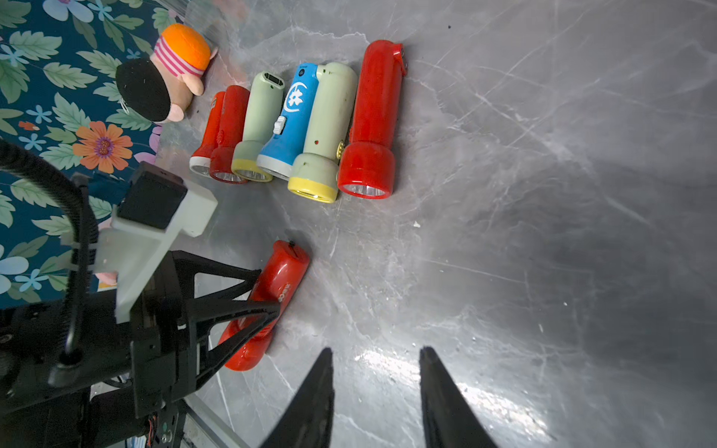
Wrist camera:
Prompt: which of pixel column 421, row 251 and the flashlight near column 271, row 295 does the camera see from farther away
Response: The flashlight near column 271, row 295.

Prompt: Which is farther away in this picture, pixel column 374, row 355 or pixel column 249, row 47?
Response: Pixel column 249, row 47.

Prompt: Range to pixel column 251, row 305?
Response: 21.5 cm.

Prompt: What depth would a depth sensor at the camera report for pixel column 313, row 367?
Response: 8.1 cm.

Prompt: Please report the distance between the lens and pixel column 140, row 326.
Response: 16.3 cm.

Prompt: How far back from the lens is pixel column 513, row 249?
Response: 16.2 cm.

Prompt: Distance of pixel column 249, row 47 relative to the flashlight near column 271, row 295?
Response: 38.0 cm.

